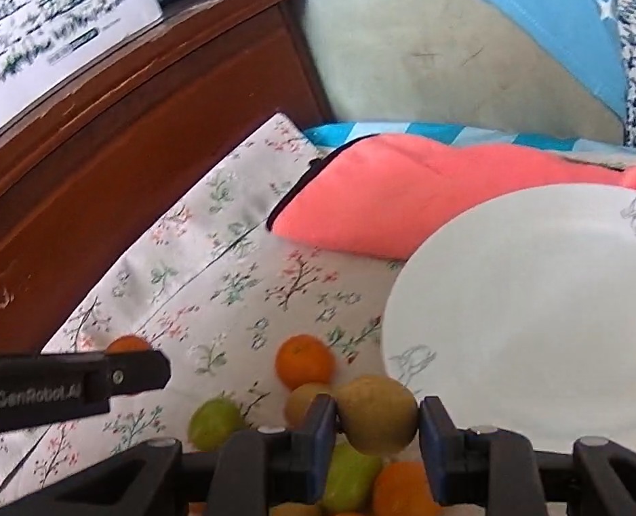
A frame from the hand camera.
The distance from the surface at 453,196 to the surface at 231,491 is 286 millimeters.
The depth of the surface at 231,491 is 71 millimeters.
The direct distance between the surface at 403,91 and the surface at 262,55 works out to 147 millimeters.
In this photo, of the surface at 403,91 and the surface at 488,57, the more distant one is the surface at 403,91.
